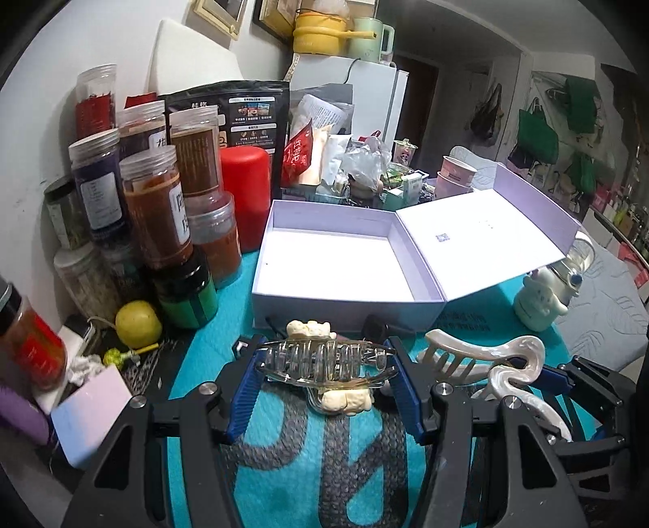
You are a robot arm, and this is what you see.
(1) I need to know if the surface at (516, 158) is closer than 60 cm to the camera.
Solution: no
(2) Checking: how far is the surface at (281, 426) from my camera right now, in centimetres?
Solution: 19.7 cm
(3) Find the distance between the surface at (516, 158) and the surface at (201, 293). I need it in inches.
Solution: 86.2 in
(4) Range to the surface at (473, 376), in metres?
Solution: 0.128 m
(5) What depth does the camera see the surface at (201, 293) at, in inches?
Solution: 9.7 in
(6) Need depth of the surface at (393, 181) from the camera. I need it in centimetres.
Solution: 60.1 cm
